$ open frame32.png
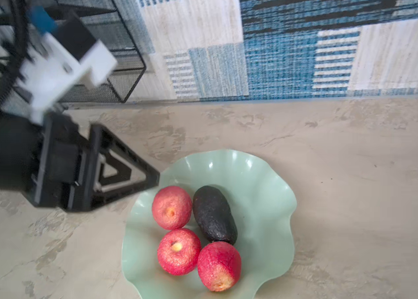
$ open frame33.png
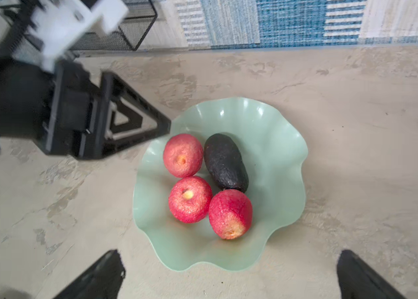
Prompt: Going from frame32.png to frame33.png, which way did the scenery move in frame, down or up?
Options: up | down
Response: up

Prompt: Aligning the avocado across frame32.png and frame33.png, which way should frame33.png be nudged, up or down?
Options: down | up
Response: down

